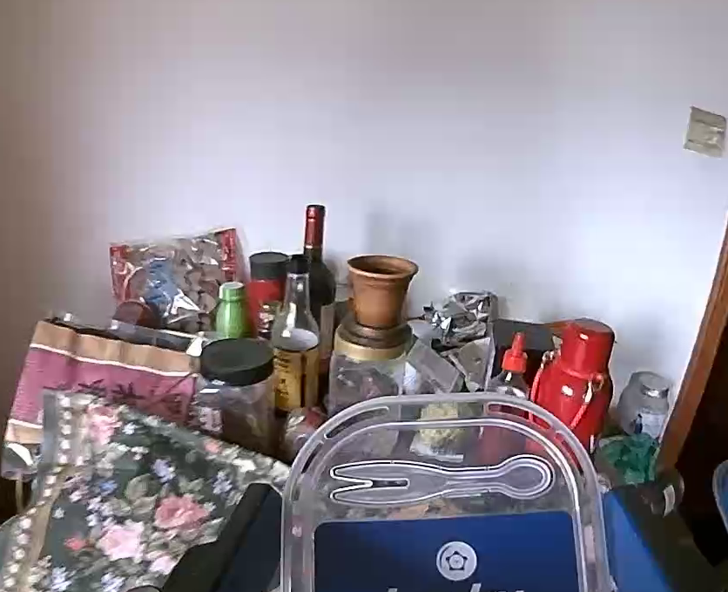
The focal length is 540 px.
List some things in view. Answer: bottles, jars, terracotta pot, floral fabric, red flask
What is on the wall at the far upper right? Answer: a light switch
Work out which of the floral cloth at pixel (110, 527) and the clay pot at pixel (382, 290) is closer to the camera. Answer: The floral cloth.
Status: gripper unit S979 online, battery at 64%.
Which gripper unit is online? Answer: S979
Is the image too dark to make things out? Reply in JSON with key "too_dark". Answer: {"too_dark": false}
